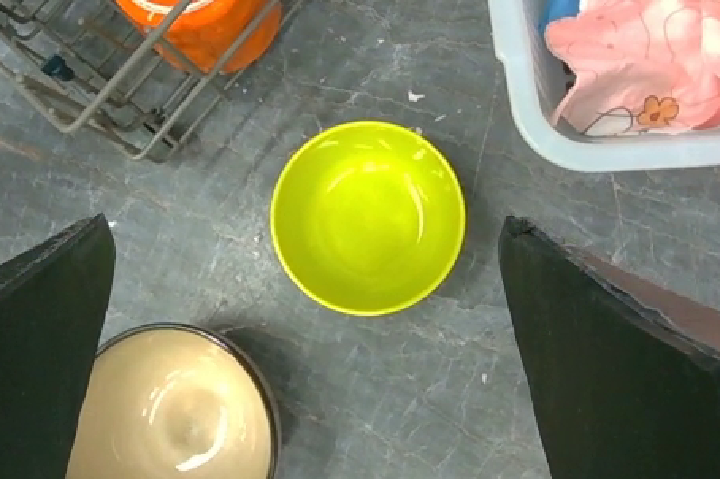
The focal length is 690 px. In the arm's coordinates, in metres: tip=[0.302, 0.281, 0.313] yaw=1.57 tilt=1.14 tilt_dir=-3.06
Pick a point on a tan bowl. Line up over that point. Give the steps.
Tan bowl: pixel (165, 430)
Spot straight below the gripper: (391, 290)
Offset right in the picture ~ -0.147 m
Offset up in the picture ~ -0.086 m
Picture right, in the arm's axes = (cos(yaw), sin(yaw)) = (cos(1.57), sin(1.57)) = (0.001, 1.000)
Picture up, in the arm's axes = (-sin(yaw), cos(yaw)) = (-1.000, 0.001)
Move = offset right * picture right + offset up * picture up = -0.147 * (0.001, 1.000) + (-0.086) * (-1.000, 0.001) = (0.086, -0.147) m
Goal = tip + move = (0.302, 0.281) + (0.086, -0.147) = (0.388, 0.134) m
Length of the move = sqrt(0.086**2 + (-0.147)**2) = 0.170 m
Lined up to begin with (within 0.02 m)? 0.170 >= 0.02, so no
